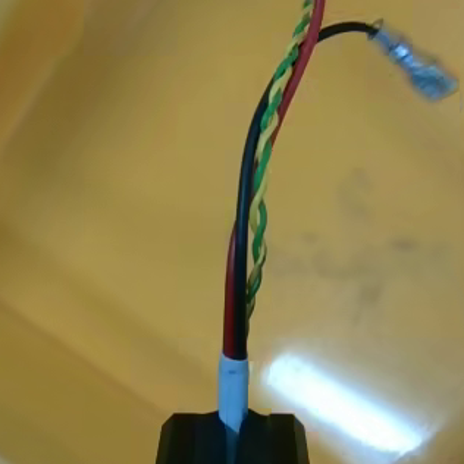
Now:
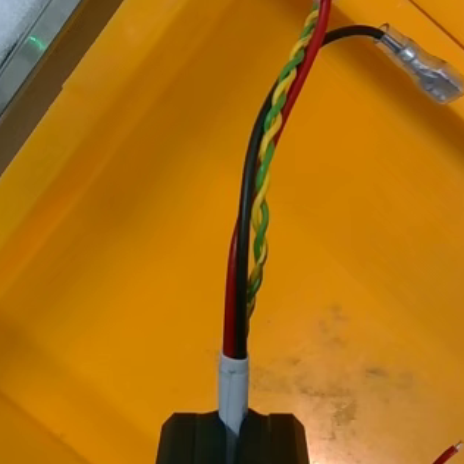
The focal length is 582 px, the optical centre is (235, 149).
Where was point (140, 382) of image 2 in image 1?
[139, 272]
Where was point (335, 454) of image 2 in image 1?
[358, 340]
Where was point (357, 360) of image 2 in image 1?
[383, 234]
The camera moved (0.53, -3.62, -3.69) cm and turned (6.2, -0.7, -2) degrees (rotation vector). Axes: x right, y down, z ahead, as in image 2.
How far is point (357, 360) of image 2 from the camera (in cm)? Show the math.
In image 1: (383, 234)
Lens distortion: small
Without the rotation = (383, 234) rotated by (-6.2, 0.7, 2) degrees = (390, 305)
Shift in y = 305 - 360 = -55 px
Pixels from centre = 305 - 149 = 156 px
Depth = (focal length × move down - pixels from centre × move ahead) / shift = (582 × (-3.62) - 156 × (-3.69)) / (-55) = (-2106.84 - (-575.64)) / (-55) = -1531.2 / (-55) = 27.8 cm
